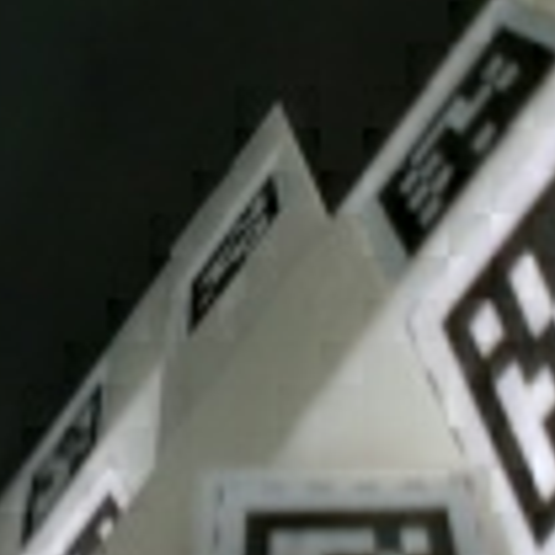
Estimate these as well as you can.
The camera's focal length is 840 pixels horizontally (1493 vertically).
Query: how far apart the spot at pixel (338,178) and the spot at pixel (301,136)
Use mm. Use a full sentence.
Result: The straight-line distance between the spot at pixel (338,178) and the spot at pixel (301,136) is 10 millimeters.
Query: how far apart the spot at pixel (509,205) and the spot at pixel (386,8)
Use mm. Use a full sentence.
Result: The straight-line distance between the spot at pixel (509,205) and the spot at pixel (386,8) is 89 millimeters.
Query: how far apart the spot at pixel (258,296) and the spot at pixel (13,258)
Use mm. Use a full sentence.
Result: The straight-line distance between the spot at pixel (258,296) and the spot at pixel (13,258) is 71 millimeters.
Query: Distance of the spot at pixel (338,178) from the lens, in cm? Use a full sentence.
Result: The spot at pixel (338,178) is at a depth of 18.7 centimeters.
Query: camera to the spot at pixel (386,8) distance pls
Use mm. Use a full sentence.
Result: Looking through the camera, the spot at pixel (386,8) is about 183 millimeters away.
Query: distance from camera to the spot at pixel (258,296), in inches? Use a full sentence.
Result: Relative to the camera, the spot at pixel (258,296) sits at a depth of 5.5 inches.
